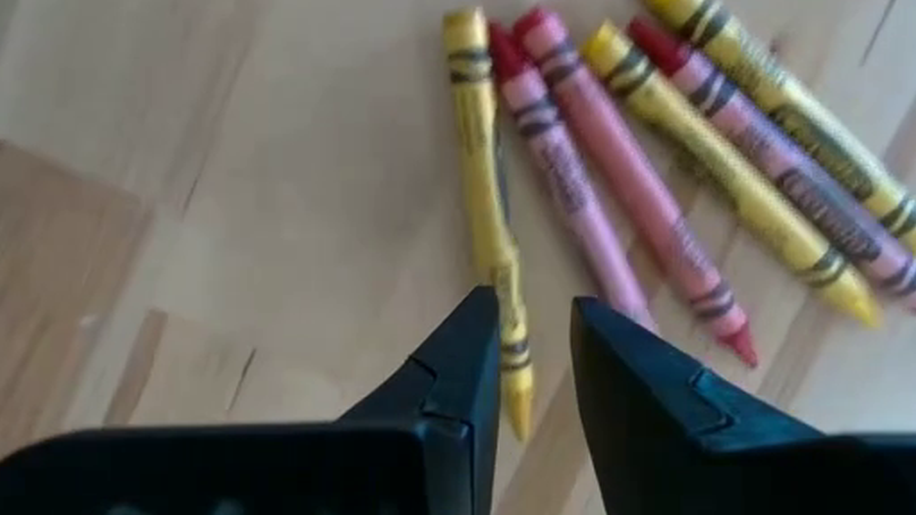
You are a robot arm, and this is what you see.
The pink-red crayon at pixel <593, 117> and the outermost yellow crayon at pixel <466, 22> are 0.031 m apart.
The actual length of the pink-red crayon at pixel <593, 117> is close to 0.092 m.
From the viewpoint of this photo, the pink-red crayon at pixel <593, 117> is 0.117 m away.
